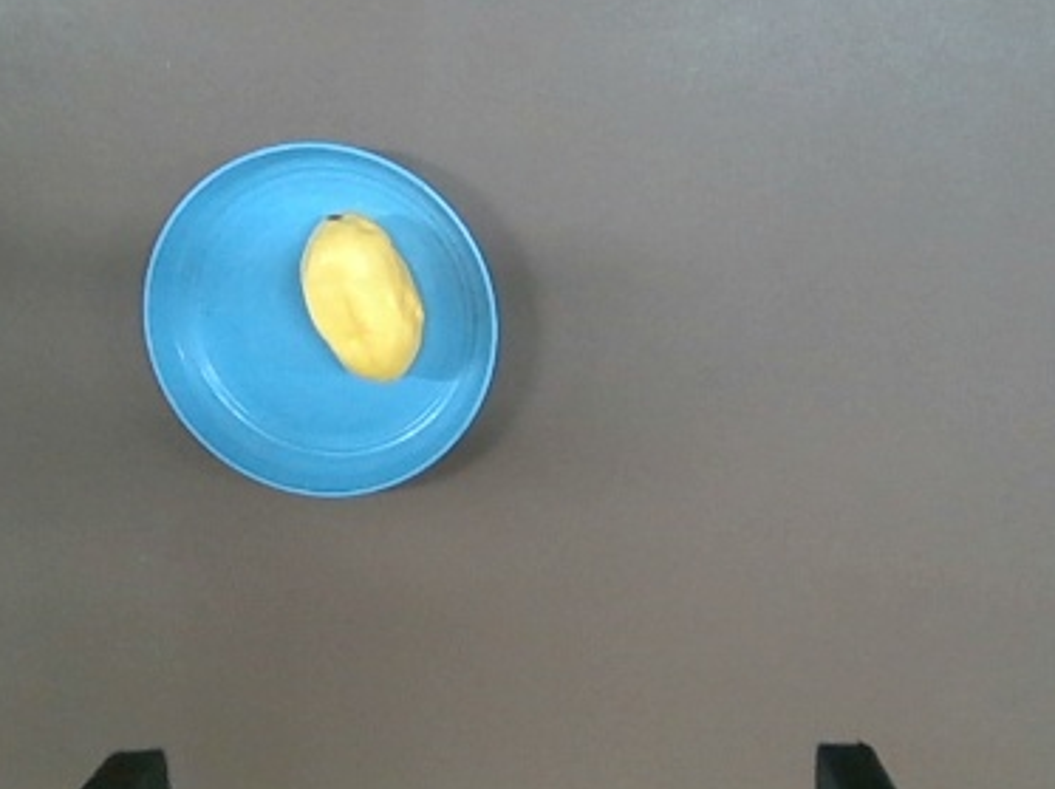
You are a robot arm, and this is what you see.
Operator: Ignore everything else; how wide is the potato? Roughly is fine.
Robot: Approximately 5 centimeters
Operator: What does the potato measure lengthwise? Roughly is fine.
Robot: Approximately 9 centimeters
